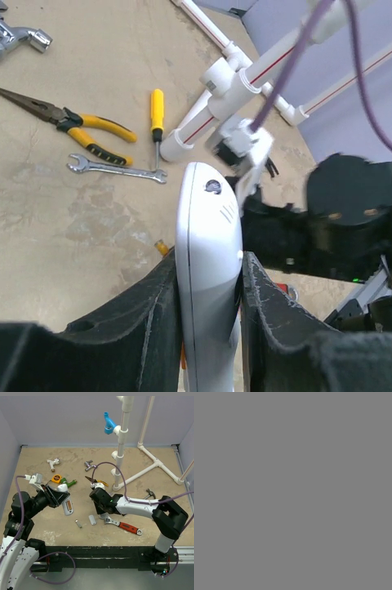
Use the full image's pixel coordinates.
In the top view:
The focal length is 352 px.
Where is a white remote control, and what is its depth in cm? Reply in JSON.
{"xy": [207, 230], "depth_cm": 9.8}
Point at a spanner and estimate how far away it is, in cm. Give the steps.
Position in the image: (113, 171)
Edge pixels: (74, 163), (167, 180)
Apparent size = √((167 − 74)² + (180 − 163)²) = 95 px
Real size ≈ 12.5 cm
Distance from the camera = focal length × real size / apparent size = 352 × 12.5 / 95 = 46.3 cm
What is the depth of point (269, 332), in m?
0.068
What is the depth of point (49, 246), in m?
0.355
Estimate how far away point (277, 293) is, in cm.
9.6
